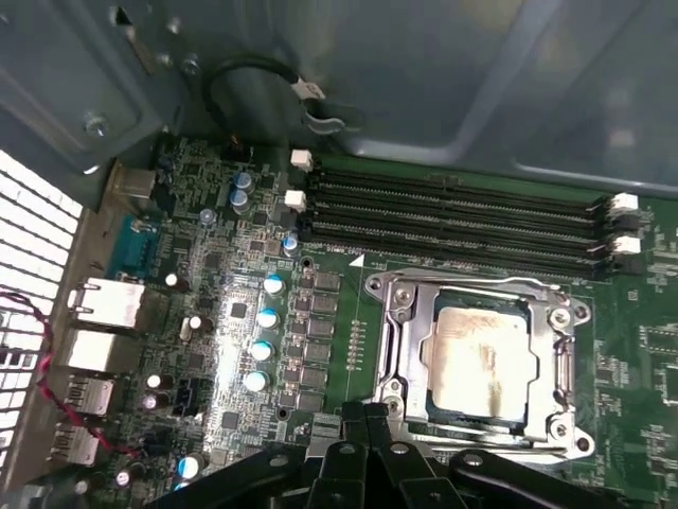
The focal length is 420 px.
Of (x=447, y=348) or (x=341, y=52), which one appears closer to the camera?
(x=341, y=52)

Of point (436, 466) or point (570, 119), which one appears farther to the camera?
point (570, 119)

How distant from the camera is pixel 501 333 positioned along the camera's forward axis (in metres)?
0.179

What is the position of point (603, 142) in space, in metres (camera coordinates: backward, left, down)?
(-0.174, -0.111, -0.049)

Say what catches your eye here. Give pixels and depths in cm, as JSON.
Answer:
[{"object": "thin metal lever", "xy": [489, 280], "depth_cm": 19.0}, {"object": "cpu cover", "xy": [560, 366], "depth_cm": 17.7}]

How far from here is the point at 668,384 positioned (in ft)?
0.598

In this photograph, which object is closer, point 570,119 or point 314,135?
point 570,119

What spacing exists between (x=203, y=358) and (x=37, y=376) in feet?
0.194

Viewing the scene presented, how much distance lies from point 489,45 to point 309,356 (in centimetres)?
13.2

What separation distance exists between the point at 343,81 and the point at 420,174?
2.43 inches

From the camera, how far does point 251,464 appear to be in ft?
0.341

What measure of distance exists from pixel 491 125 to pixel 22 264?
0.587ft

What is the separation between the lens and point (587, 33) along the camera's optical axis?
0.406ft

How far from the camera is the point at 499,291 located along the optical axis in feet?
0.618

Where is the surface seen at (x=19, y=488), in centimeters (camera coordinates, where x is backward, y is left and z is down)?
(-14.1, 10.8, 7.8)

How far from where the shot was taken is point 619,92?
0.145 meters

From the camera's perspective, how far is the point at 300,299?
0.188 meters

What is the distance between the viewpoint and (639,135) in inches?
6.52
